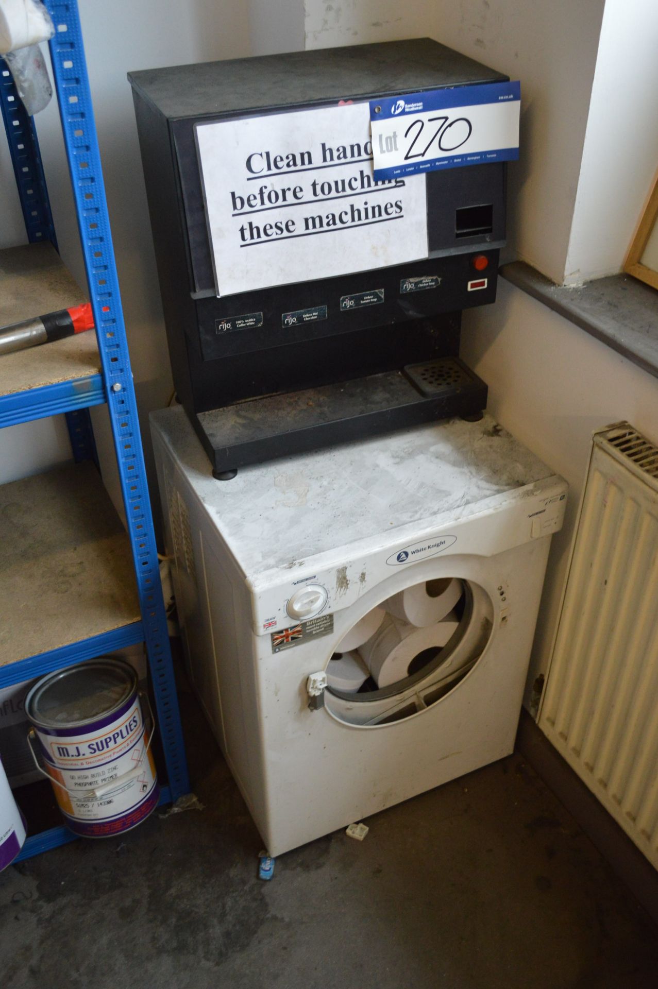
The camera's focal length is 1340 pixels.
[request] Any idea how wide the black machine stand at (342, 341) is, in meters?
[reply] Roughly 0.474 m.
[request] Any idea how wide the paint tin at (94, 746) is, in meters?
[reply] Roughly 0.180 m.
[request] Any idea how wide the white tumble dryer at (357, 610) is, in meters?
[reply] Roughly 0.584 m.
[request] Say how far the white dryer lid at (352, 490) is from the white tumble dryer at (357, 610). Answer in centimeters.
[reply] Around 17.0 cm, point to point.
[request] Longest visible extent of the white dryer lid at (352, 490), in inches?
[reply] Estimated 19.2 in.
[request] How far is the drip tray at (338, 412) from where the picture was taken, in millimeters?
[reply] Close to 1914 mm.
